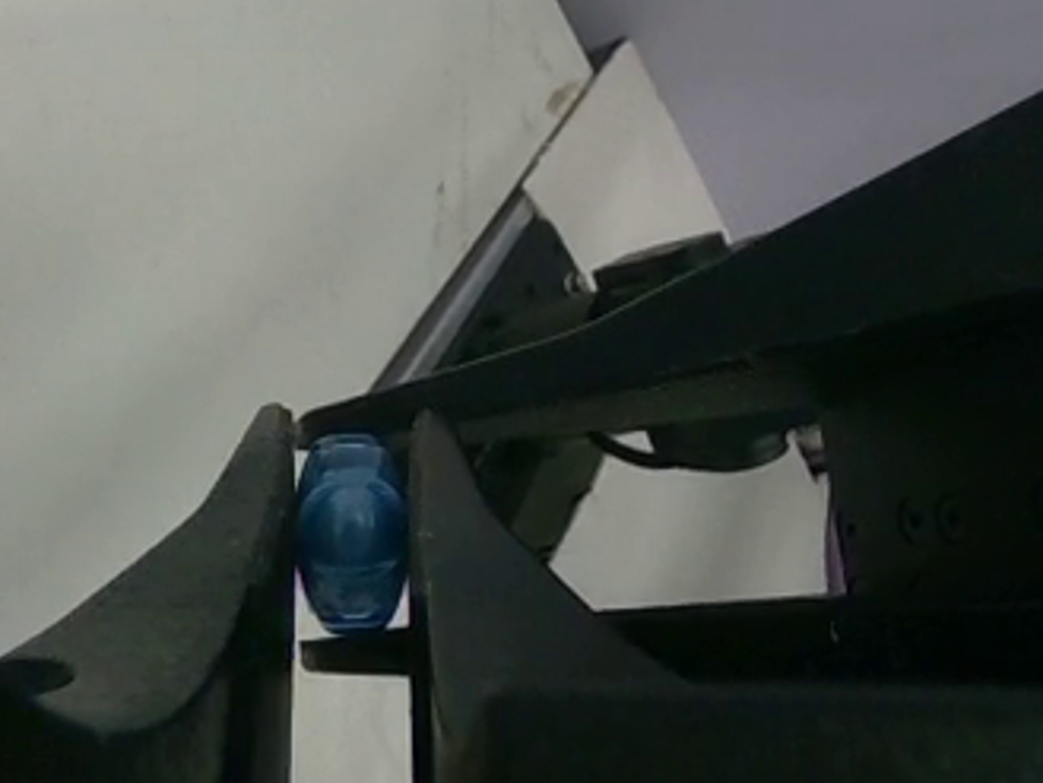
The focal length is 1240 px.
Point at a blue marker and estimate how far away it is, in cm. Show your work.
Location: (347, 534)
Edge pixels: (351, 435), (351, 635)
Span in the image = 635 − 435 = 200 px
Real span ≈ 2.2 cm
Distance from the camera = focal length × real span ÷ span in the image = 1240 × 2.2 ÷ 200 = 13.6 cm
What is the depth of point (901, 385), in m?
0.15
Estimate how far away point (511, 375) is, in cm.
14.7
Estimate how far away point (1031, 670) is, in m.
0.11
